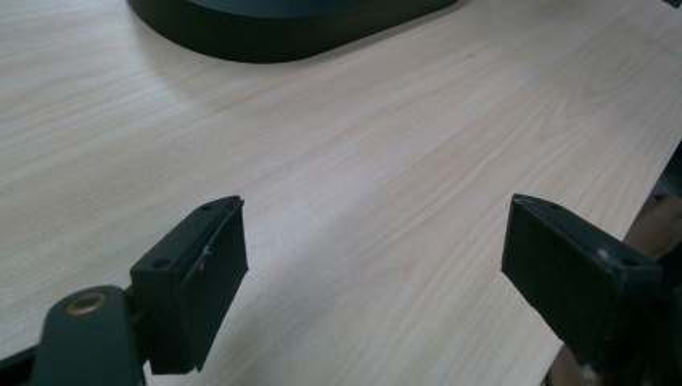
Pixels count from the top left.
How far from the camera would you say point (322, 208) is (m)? About 0.16m
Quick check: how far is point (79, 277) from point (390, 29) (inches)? About 9in
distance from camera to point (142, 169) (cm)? About 15cm
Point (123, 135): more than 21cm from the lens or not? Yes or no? No
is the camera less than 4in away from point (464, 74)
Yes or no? No
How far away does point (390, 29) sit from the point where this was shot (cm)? About 25cm
